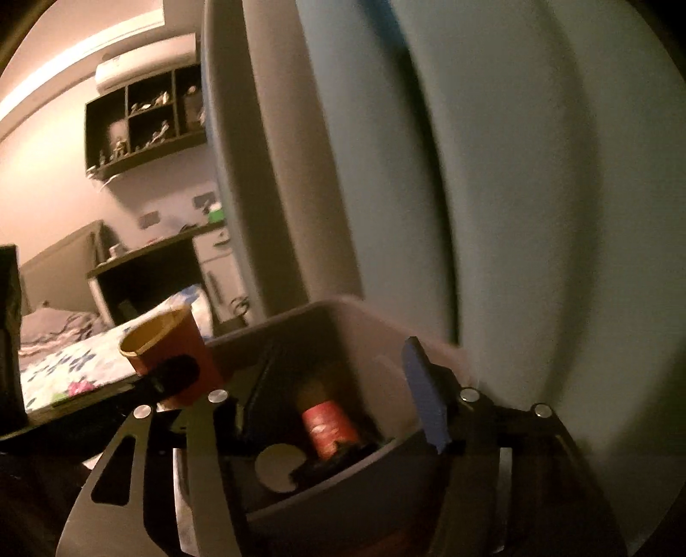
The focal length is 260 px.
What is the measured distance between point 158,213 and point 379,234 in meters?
1.953

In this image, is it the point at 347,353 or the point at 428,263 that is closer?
the point at 428,263

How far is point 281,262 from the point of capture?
44.1 centimetres

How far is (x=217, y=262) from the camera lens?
133.7 cm

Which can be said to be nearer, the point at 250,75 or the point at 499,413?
the point at 499,413

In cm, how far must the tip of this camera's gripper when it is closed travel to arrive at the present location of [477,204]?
11.2

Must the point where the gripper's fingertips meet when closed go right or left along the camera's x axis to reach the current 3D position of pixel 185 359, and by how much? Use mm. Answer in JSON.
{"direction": "left", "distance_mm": 97}

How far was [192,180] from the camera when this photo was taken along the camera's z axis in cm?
163.6

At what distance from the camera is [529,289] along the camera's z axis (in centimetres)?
12.0

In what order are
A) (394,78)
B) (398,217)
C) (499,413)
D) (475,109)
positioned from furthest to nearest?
(398,217) → (394,78) → (475,109) → (499,413)

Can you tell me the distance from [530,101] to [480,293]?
0.391ft

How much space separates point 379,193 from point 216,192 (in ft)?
6.186

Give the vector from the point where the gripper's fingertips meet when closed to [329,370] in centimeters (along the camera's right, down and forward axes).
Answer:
(-2.0, 9.9, 25.4)

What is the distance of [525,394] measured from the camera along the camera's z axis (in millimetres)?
136

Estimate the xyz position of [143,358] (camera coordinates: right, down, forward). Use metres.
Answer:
(-0.121, 0.047, 0.123)

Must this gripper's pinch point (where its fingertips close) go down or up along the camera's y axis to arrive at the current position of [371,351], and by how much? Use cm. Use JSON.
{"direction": "down", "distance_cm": 5.3}

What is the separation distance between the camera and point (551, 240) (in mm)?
102

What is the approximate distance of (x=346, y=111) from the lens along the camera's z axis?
0.723 ft

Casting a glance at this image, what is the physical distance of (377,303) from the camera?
310 mm

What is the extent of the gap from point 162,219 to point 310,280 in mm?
1798

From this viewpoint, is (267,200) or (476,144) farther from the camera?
(267,200)

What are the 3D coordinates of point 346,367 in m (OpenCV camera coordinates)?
(0.007, 0.133, 0.392)

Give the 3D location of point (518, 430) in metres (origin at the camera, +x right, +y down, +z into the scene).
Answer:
(0.055, 0.046, 0.059)

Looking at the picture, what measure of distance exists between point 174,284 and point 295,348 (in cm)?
142.4

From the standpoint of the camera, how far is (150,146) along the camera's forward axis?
3.984ft

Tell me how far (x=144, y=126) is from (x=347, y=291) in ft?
6.291

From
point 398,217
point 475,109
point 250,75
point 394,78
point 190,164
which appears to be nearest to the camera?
point 475,109
